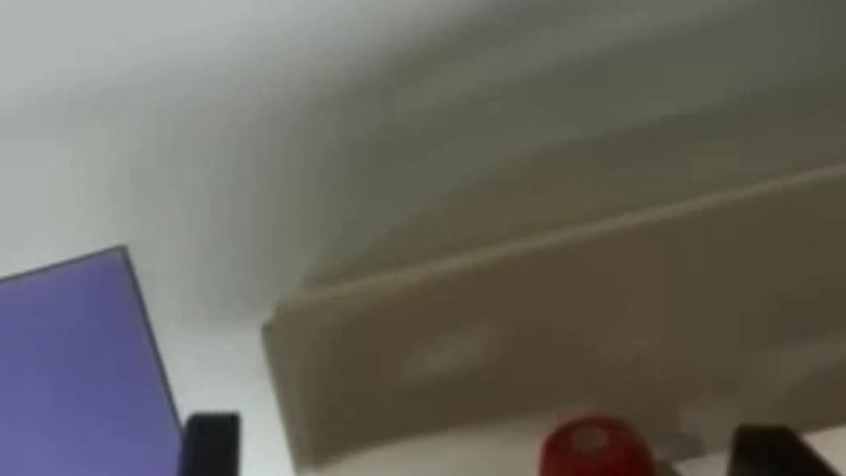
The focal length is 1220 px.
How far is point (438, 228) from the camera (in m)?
0.20
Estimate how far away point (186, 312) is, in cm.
20.6
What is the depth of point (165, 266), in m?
0.20
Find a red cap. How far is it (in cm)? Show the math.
Pixel: (598, 470)
Edges: (539, 471), (656, 471)
Apparent span = 656 − 539 = 117 px
Actual span ≈ 1.6 cm
Depth = focal length × actual span ÷ apparent span = 1220 × 1.6 ÷ 117 = 16.7 cm
